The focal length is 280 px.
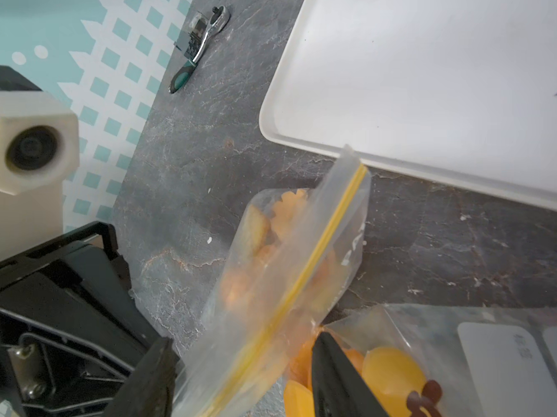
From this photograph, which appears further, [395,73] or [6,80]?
[395,73]

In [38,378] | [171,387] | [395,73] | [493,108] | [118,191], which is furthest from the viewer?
[118,191]

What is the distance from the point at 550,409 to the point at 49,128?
0.22 m

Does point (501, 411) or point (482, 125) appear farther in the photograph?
point (482, 125)

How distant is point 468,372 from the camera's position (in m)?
0.13

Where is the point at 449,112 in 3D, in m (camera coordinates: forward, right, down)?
(0.192, 0.105, -0.057)

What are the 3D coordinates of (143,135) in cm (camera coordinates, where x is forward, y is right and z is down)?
(52.5, -27.0, -13.6)

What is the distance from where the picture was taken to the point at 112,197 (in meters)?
0.61

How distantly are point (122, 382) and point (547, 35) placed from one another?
10.63 inches

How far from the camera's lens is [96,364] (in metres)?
0.11

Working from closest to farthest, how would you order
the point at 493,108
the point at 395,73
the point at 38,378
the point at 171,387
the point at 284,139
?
the point at 171,387
the point at 38,378
the point at 493,108
the point at 395,73
the point at 284,139

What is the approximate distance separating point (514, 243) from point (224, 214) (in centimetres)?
23.3

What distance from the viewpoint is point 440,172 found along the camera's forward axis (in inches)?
7.38

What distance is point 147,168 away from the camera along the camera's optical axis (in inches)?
18.72

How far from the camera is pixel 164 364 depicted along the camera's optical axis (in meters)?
0.09

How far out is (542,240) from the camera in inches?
6.13

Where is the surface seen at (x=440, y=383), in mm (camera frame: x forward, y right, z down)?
(129, 65, 67)

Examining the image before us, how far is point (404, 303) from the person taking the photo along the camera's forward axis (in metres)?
0.18

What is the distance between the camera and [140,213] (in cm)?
44.9

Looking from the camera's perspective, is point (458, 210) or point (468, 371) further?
point (458, 210)

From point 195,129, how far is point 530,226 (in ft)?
1.19

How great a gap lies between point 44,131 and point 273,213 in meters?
0.17
